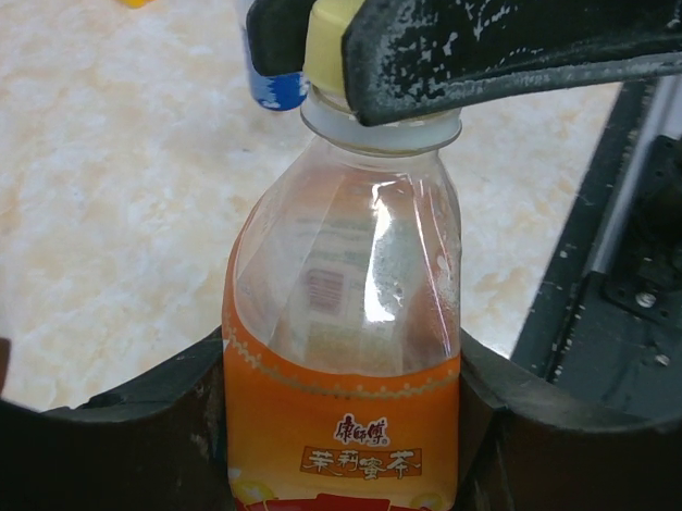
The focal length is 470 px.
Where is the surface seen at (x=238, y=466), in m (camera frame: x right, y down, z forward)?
(-0.021, 0.044, 0.097)

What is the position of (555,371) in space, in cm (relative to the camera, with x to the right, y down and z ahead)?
(18.2, 9.8, 39.7)

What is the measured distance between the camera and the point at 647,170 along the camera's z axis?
46.4 cm

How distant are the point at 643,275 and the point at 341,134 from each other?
1.419 ft

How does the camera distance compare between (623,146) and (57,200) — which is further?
(623,146)

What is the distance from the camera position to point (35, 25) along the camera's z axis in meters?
0.495

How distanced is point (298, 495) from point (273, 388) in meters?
0.024

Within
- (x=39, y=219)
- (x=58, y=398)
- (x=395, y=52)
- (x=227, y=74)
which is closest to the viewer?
(x=395, y=52)

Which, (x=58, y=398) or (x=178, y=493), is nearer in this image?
(x=178, y=493)

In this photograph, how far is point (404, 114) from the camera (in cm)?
6.9

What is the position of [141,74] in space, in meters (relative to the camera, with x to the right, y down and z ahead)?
(-0.204, -0.186, 0.480)

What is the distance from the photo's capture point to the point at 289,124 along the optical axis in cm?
46.9

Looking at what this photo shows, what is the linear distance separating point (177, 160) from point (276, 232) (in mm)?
387

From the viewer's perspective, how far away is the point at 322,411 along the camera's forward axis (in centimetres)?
9.0

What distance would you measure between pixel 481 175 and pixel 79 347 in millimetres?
392

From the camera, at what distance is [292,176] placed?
0.325 ft

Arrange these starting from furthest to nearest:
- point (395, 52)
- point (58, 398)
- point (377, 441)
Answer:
point (58, 398), point (377, 441), point (395, 52)

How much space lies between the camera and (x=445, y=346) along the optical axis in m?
0.096

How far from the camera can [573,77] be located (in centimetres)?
7.9

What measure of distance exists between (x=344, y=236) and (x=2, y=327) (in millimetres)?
408

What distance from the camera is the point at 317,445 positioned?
92 millimetres

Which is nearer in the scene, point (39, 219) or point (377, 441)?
point (377, 441)

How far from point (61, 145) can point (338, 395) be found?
1.522 feet
